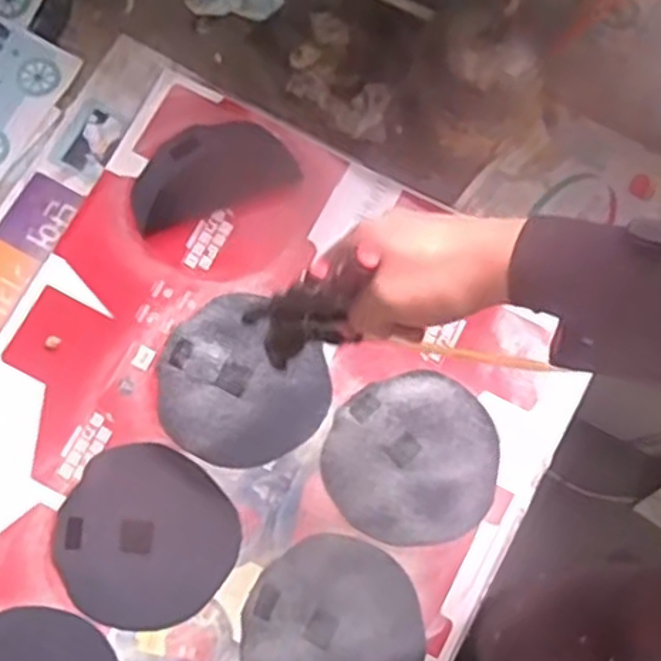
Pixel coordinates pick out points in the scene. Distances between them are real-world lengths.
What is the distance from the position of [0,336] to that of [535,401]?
0.47m

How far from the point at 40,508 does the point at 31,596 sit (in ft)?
0.24

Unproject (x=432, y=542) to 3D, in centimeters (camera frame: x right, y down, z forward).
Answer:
(8.5, 17.7, 69.5)

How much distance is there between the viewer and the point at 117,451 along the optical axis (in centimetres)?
70.6

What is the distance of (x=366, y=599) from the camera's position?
679 millimetres

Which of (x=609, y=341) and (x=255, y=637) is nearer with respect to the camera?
(x=609, y=341)

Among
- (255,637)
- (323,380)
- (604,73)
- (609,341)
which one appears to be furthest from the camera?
(604,73)

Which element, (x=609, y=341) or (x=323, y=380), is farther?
(x=323, y=380)

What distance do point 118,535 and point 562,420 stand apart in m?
0.39

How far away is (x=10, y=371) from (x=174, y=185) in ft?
0.73

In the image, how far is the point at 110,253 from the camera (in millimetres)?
771

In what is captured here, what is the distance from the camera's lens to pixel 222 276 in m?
0.78

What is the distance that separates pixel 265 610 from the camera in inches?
26.55

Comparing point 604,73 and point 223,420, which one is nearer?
point 223,420

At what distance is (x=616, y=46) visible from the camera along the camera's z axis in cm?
78.4

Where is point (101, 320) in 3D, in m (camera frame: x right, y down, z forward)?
(-0.199, -0.007, 0.750)

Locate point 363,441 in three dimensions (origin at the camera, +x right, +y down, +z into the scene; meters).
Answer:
(0.028, 0.096, 0.722)

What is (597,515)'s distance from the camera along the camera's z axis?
1.47 m

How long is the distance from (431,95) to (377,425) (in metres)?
0.28

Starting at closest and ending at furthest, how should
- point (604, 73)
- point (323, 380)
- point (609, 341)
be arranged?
1. point (609, 341)
2. point (323, 380)
3. point (604, 73)

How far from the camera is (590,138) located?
33.04 inches

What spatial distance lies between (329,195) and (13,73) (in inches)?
12.60

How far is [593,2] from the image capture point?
75.8 cm
